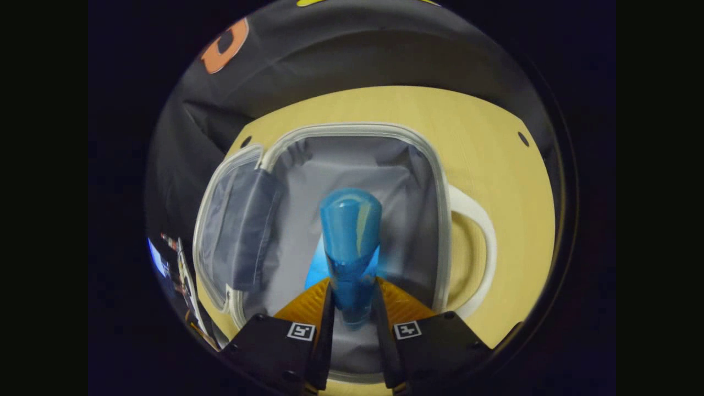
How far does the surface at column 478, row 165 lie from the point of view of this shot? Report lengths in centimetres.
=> 22.7
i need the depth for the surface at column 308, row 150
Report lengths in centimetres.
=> 25.2
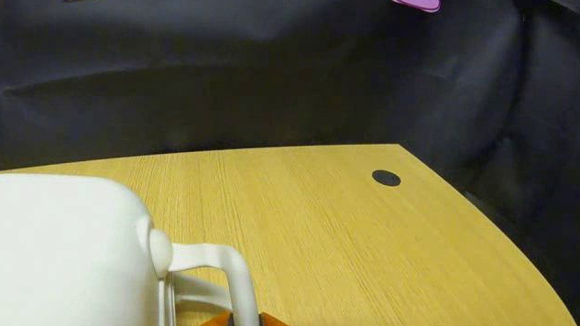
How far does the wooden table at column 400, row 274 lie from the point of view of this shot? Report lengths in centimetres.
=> 29.2
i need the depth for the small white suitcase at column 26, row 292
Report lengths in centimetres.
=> 9.5
